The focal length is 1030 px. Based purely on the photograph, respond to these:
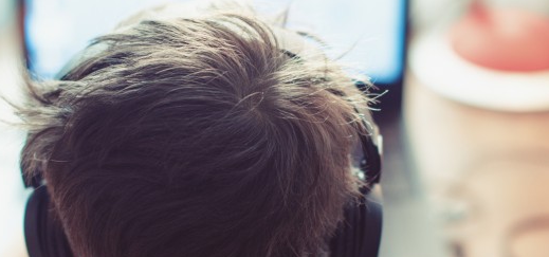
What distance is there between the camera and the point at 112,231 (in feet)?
1.92

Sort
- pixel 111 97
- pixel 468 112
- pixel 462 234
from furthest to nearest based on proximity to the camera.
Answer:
pixel 468 112, pixel 462 234, pixel 111 97

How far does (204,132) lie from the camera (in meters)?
0.55

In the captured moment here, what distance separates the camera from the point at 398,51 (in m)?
1.06

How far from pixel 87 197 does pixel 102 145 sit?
0.04m

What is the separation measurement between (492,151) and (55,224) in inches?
22.8

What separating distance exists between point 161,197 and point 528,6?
0.86 m

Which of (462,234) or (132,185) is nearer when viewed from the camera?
(132,185)

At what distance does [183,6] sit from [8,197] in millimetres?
446

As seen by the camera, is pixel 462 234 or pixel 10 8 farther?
pixel 10 8

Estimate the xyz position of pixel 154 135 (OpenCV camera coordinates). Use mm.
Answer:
(-65, 4, 555)

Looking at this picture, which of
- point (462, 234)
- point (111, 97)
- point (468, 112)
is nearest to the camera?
point (111, 97)

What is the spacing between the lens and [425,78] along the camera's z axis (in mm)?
1206

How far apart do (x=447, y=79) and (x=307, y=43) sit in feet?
1.95

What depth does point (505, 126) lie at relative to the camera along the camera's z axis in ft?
3.75

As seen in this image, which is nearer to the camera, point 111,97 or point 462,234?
point 111,97

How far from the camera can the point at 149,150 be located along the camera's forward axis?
0.56m

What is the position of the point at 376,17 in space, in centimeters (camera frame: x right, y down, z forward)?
(10, -11, 106)

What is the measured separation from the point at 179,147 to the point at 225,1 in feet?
0.45

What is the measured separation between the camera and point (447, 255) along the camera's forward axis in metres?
0.95

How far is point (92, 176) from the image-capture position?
1.88ft

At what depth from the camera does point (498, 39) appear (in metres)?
1.20

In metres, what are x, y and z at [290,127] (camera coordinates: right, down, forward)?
(0.01, 0.00, 0.57)
